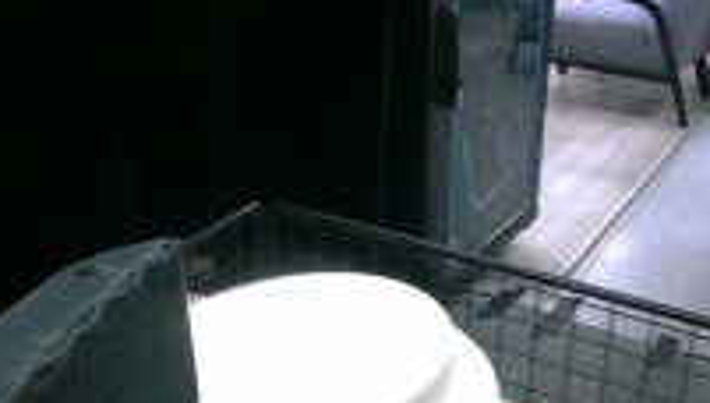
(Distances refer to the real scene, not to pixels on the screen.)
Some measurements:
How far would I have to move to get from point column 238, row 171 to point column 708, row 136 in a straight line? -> around 6.9 ft
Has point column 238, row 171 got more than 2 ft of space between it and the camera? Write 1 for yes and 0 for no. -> 1
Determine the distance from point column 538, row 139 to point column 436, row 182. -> around 2.1 ft
